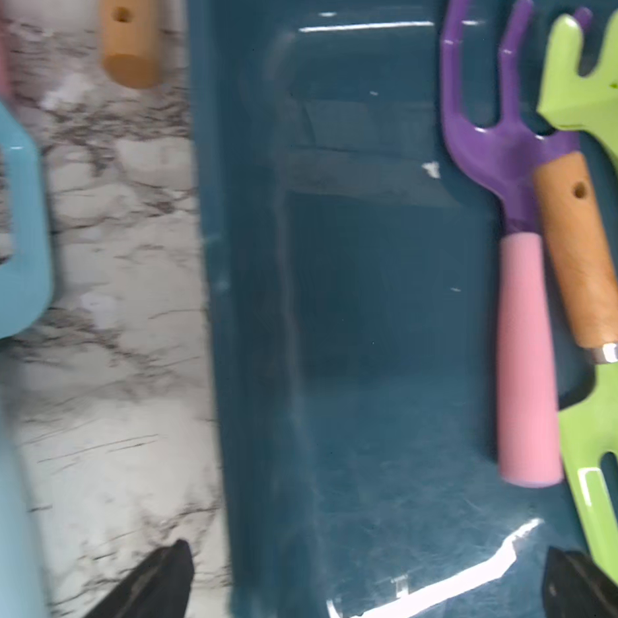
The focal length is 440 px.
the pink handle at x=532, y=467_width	2.4 cm
